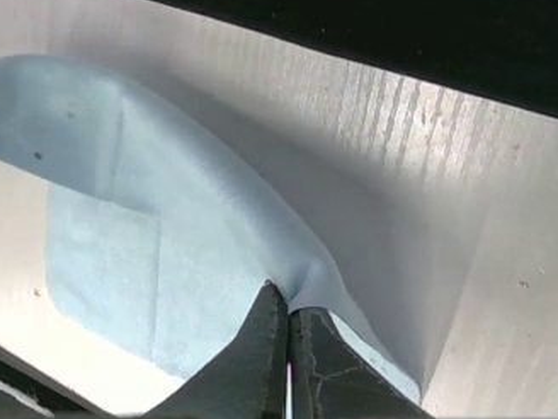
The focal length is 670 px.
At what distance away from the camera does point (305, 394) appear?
86 mm

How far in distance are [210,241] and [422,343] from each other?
67mm

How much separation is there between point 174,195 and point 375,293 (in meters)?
0.063

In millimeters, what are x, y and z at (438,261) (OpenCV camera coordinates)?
(39, 13, 161)

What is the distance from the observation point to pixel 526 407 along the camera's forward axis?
0.519ft

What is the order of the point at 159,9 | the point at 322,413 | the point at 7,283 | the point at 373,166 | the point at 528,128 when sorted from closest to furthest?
the point at 322,413 → the point at 528,128 → the point at 373,166 → the point at 159,9 → the point at 7,283

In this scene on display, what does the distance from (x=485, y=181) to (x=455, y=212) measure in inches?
0.41

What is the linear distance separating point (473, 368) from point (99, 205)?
0.410 feet

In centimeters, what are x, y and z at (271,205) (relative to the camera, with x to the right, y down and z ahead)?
(-0.2, -0.1, 16.7)

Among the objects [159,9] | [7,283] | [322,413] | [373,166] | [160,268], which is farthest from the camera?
[7,283]

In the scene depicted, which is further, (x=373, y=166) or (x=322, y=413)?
(x=373, y=166)

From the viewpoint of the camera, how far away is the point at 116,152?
0.191 metres

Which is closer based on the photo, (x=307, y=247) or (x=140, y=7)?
(x=307, y=247)

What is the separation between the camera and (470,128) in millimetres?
150

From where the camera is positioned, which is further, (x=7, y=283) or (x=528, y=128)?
(x=7, y=283)

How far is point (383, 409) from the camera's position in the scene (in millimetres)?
80

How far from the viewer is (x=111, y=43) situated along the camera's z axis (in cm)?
19.7

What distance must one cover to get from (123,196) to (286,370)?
0.118 m

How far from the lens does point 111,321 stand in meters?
0.226

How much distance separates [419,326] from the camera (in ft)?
0.549

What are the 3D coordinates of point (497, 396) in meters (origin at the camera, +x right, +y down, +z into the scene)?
(0.054, 0.046, 0.161)

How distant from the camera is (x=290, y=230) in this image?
6.32 inches

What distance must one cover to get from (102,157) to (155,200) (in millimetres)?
19
